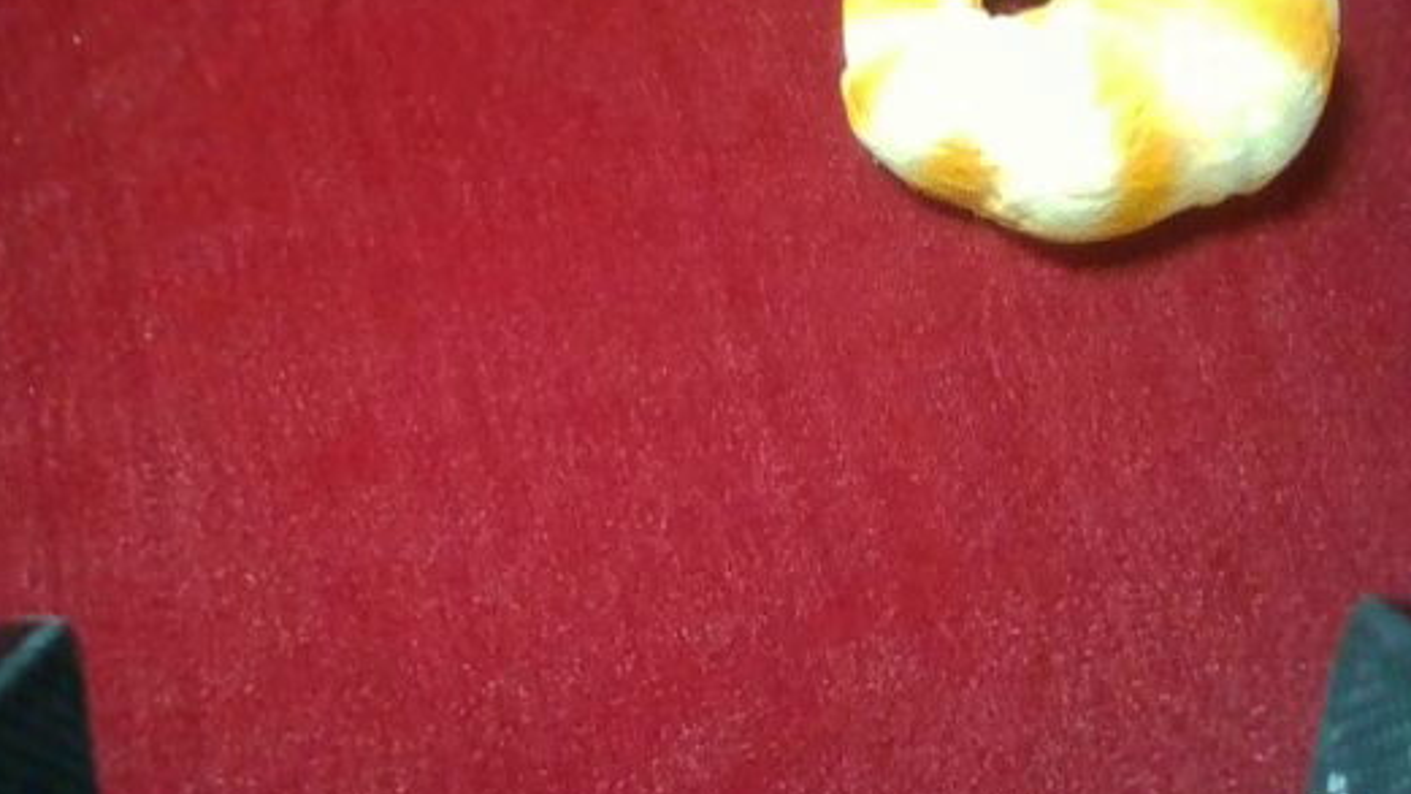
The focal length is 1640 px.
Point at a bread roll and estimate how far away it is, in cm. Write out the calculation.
Pixel: (1087, 17)
Edge pixels: (843, 20), (1339, 20)
Apparent size = 1339 - 843 = 496 px
Physical size ~ 10.6 cm
Distance from the camera = focal length * physical size / apparent size = 1640 * 10.6 / 496 = 35.0 cm
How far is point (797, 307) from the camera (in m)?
0.377
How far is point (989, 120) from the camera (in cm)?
35.4
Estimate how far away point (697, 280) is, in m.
0.381
